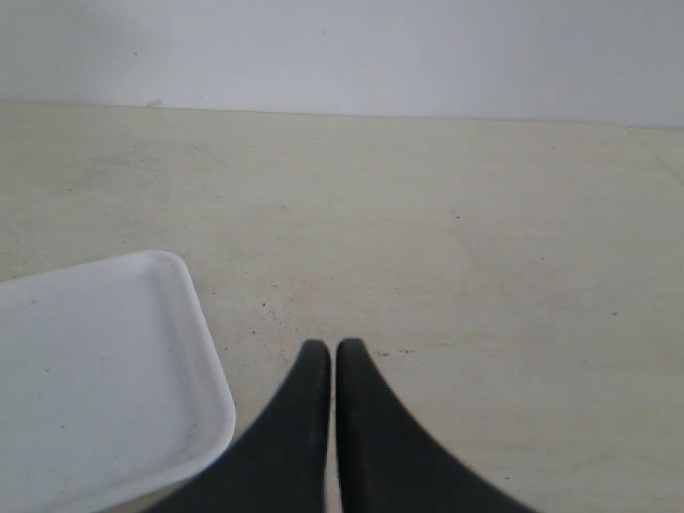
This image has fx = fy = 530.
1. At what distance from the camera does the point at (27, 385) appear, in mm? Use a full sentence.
The distance from the camera to the point at (27, 385) is 323 mm.
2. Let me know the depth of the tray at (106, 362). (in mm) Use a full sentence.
Seen from the camera, the tray at (106, 362) lies at a depth of 340 mm.
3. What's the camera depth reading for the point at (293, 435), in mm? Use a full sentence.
Along the camera's viewing axis, the point at (293, 435) is 77 mm out.
